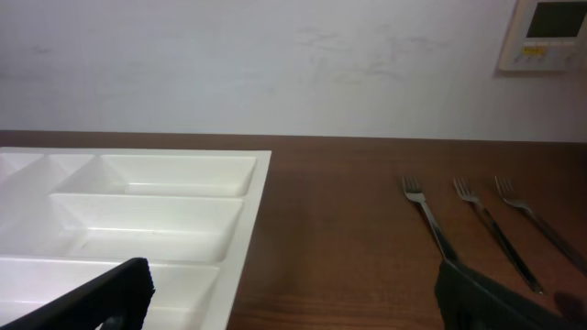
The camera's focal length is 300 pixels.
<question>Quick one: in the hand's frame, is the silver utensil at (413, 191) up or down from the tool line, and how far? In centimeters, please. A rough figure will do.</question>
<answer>Down 15 cm.</answer>
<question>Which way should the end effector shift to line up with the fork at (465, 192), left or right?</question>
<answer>Right.</answer>
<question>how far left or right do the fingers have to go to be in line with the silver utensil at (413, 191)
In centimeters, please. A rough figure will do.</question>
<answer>Right 18 cm.</answer>
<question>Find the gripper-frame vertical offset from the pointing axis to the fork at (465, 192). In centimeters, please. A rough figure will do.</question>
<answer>Down 15 cm.</answer>
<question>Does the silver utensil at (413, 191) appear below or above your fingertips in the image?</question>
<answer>Above.</answer>
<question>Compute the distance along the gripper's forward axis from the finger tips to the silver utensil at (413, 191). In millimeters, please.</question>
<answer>About 314 mm.</answer>
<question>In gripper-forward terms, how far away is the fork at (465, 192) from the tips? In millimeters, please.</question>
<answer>About 311 mm.</answer>
